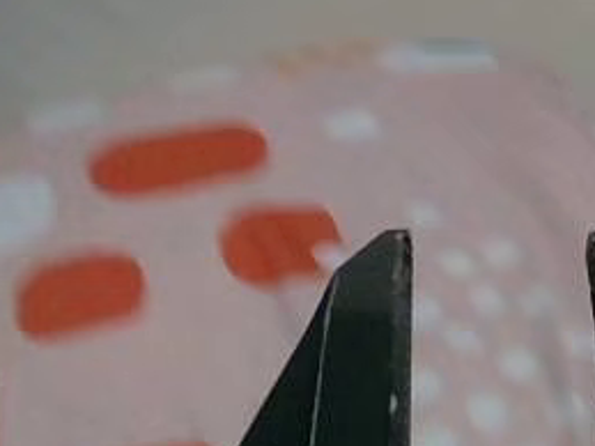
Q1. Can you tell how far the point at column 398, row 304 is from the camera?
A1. 9 cm

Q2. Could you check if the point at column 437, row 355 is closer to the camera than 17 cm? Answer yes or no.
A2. no

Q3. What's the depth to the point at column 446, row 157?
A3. 40 cm

